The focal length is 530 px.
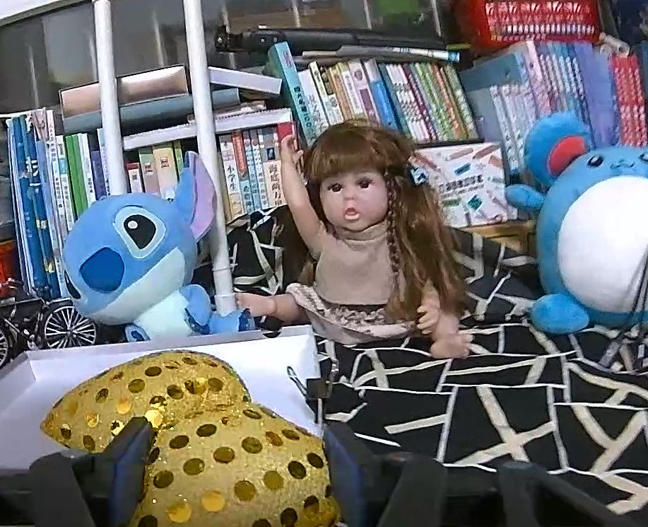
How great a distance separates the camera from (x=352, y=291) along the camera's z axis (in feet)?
1.749

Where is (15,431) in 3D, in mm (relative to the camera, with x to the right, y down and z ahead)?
(-260, 142, 378)

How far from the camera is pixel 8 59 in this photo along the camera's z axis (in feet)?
2.607

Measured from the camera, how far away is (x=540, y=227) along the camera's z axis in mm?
538

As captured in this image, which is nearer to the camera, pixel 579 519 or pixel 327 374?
pixel 579 519

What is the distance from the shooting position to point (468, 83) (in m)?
0.688

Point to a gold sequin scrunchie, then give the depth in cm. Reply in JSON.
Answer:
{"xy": [201, 455], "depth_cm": 13.5}

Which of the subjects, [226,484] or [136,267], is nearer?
[226,484]

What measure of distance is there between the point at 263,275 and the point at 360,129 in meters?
0.211

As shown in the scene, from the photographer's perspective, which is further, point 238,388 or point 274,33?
point 274,33

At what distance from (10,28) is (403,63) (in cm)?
69.6

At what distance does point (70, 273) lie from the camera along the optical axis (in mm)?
473

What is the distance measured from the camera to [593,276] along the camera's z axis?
464 mm

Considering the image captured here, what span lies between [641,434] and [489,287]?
28.0 cm

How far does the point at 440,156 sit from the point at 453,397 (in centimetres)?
31.8

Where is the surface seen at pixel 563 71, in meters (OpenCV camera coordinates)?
(0.332, -0.260, 0.632)

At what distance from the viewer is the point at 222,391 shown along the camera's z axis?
183 millimetres

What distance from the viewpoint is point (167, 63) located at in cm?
84.0
